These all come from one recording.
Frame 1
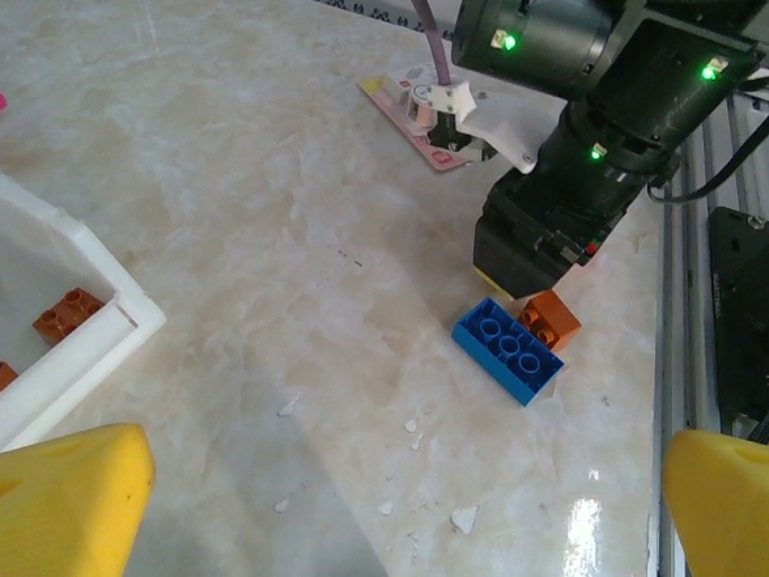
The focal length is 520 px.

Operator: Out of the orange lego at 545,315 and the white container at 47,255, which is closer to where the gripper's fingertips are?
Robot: The orange lego.
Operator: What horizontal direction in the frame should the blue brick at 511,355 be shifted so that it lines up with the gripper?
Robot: Left.
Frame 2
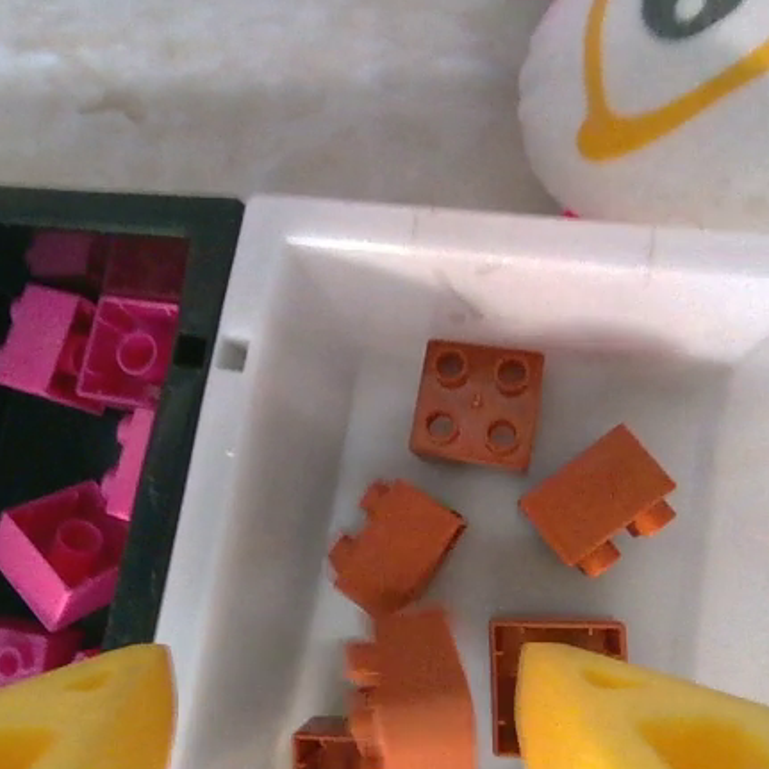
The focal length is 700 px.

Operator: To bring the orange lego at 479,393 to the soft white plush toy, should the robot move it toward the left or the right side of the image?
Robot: Right.
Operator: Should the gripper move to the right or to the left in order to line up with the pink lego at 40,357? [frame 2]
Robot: Left.
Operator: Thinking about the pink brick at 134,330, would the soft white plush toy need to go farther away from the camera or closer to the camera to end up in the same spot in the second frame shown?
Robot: Farther.
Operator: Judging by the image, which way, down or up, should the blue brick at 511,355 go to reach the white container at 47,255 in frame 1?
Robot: Up.
